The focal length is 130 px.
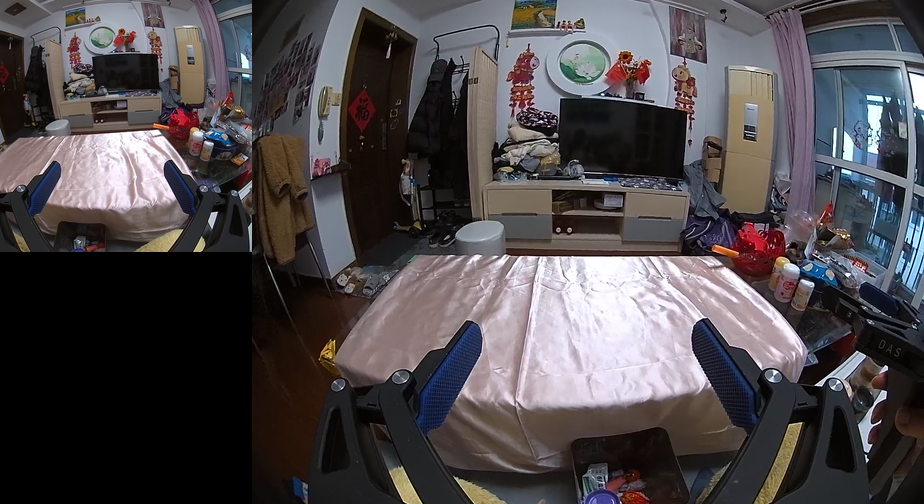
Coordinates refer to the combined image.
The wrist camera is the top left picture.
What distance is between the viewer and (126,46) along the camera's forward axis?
192.4 cm

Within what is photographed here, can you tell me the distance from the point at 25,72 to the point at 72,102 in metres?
1.494

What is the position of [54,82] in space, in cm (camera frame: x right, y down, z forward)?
(-100.9, -63.1, 156.1)

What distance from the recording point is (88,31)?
175.4 centimetres

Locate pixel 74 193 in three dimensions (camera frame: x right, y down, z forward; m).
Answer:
(-0.165, 0.225, 0.351)

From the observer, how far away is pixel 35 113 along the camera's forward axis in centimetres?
201.1

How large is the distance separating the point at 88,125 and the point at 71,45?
1524 mm

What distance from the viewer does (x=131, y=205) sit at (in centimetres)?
31.8

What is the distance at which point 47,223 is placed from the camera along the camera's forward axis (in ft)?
1.095

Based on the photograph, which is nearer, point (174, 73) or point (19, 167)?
point (19, 167)

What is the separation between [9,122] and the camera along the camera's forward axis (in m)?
1.588

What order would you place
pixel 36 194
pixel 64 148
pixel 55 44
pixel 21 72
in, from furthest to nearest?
pixel 21 72 > pixel 55 44 > pixel 64 148 > pixel 36 194

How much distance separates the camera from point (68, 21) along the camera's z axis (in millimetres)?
1612

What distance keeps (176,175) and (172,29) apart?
2700mm

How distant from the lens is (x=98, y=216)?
320 millimetres

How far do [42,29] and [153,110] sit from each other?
2637mm

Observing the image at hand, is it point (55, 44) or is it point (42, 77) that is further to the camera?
point (42, 77)

